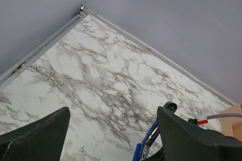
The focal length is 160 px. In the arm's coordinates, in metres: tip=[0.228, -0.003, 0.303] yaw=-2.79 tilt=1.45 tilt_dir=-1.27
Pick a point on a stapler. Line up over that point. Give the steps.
Stapler: at (143, 147)
Where the gripper would land: (69, 160)
Offset right in the picture ~ 0.187 m
Offset up in the picture ~ 0.038 m
Picture right, in the arm's axes = (cos(yaw), sin(yaw)) = (cos(-2.79), sin(-2.79)) = (-0.939, -0.344)
Picture up, in the arm's axes = (-sin(yaw), cos(yaw)) = (0.344, -0.939)
Move = offset right * picture right + offset up * picture up = 0.187 * (-0.939, -0.344) + 0.038 * (0.344, -0.939) = (-0.163, -0.100) m
Goal = tip + move = (0.228, -0.003) + (-0.163, -0.100) = (0.065, -0.103) m
Length of the move = sqrt((-0.163)**2 + (-0.100)**2) = 0.191 m
Already lined up (within 0.02 m)? 0.191 >= 0.02, so no
